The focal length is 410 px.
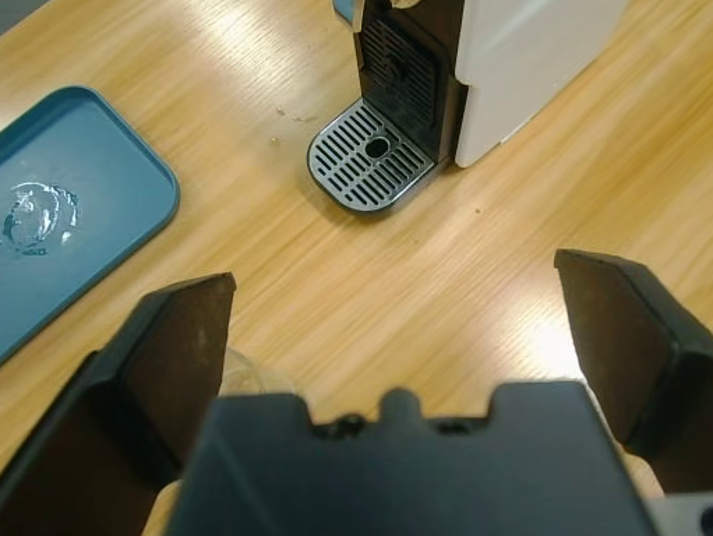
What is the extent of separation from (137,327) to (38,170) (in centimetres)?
37.9

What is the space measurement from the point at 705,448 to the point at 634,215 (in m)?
0.30

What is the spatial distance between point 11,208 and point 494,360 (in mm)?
411

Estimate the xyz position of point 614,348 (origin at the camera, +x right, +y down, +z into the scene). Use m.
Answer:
(0.059, 0.018, 0.088)

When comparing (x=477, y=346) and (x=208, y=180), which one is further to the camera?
(x=208, y=180)

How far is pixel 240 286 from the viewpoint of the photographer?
330 mm

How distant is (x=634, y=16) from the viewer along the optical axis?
37.5 cm

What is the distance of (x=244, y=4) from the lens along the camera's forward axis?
41.9 cm

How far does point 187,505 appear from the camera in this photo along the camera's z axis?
4.7 cm

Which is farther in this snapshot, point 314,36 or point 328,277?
point 314,36

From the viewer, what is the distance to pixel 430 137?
0.30 metres

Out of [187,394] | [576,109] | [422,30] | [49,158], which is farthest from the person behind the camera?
[49,158]

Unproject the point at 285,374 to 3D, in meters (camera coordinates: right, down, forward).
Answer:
(-0.052, 0.079, 0.305)

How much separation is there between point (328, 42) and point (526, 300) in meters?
0.29

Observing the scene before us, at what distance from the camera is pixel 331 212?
0.34 m

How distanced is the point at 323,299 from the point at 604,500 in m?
0.28

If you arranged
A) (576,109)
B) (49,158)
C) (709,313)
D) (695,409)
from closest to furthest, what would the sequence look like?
1. (695,409)
2. (709,313)
3. (576,109)
4. (49,158)

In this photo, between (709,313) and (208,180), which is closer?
(709,313)

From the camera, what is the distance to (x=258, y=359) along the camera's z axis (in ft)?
1.02

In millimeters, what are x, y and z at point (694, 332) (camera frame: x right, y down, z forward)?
(63, 12, 71)

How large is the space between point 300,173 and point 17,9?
5.977 feet

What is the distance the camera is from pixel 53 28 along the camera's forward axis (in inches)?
16.99

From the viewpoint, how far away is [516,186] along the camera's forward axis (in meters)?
0.33
